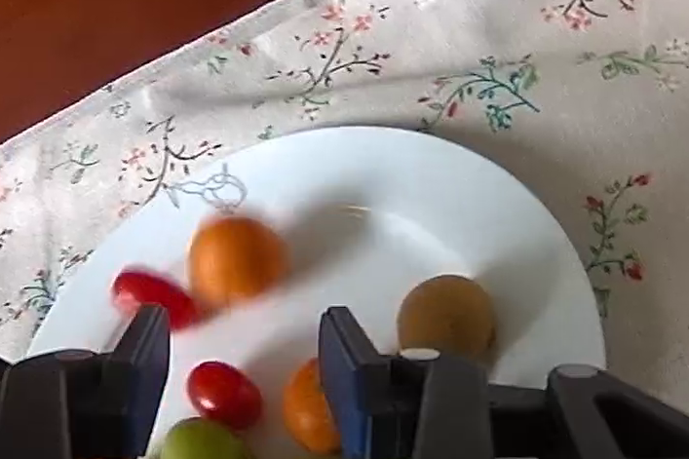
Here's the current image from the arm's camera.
(1) Grasp planning: width of the orange at pixel (x=238, y=260)?
Solution: 3.4cm.
(2) Now find how far the orange at pixel (x=238, y=260) is from the kiwi at pixel (x=449, y=313).
Solution: 8.0cm.
